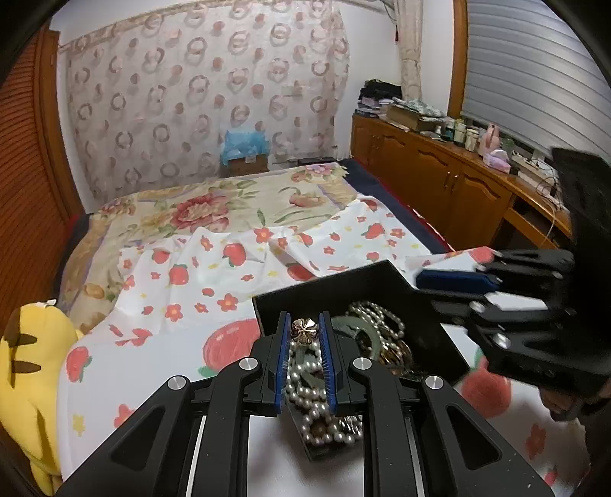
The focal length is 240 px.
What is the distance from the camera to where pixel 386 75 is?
1.574 m

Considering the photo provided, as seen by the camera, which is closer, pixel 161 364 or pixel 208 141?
pixel 161 364

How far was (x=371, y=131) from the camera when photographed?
1691 millimetres

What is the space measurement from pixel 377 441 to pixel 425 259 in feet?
1.952

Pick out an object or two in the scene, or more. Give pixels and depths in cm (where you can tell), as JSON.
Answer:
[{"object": "pearl strand", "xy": [307, 403]}, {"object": "gold clover-shaped flower charm", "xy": [304, 330], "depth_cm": 12.5}, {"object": "strawberry-print sheet", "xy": [160, 344], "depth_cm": 19.4}]

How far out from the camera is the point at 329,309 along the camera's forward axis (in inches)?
8.45

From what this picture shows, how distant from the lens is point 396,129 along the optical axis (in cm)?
141.8

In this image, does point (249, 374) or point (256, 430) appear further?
point (256, 430)

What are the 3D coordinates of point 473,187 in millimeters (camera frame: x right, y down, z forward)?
(927, -398, 1006)

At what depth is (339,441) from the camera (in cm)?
12.4

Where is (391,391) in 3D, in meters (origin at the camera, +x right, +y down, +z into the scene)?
(0.027, 0.042, 0.063)

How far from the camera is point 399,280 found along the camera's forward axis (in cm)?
19.6

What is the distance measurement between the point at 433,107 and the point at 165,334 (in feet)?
6.472

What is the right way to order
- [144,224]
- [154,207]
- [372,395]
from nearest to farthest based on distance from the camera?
1. [372,395]
2. [144,224]
3. [154,207]

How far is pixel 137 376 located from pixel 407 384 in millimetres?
232

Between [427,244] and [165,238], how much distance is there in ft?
3.093

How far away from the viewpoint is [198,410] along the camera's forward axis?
0.062 meters

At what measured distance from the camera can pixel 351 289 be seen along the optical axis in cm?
21.2
